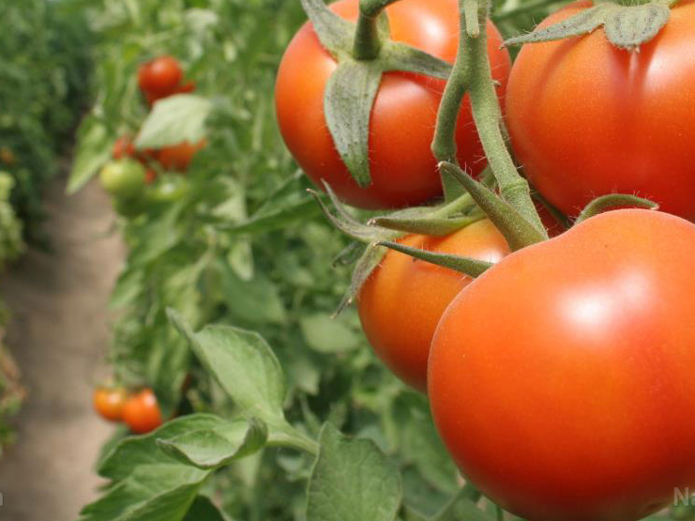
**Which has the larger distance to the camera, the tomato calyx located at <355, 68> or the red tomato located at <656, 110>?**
The tomato calyx.

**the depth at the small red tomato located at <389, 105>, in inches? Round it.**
12 in.

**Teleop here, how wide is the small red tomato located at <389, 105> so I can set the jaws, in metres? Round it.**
0.07 m.

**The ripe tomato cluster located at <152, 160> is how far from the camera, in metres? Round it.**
0.93 m.

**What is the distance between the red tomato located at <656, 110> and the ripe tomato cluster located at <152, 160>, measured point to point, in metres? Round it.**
0.73 m.

